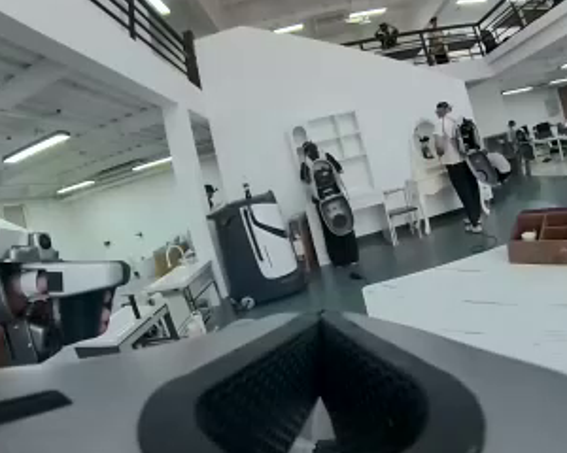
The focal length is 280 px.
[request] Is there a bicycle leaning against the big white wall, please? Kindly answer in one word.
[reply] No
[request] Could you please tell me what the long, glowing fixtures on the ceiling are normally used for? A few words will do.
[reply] Lighting the room
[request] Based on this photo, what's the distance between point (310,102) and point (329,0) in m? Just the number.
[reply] 5.42
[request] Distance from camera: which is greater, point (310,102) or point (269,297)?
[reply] point (310,102)
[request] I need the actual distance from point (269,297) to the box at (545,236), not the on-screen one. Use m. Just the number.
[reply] 2.50
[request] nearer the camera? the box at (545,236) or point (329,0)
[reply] box at (545,236)
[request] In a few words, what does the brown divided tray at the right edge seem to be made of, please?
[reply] Wood, or something wood-like
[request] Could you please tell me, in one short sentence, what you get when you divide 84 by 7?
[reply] Dividing 84 by 7 gives 12.
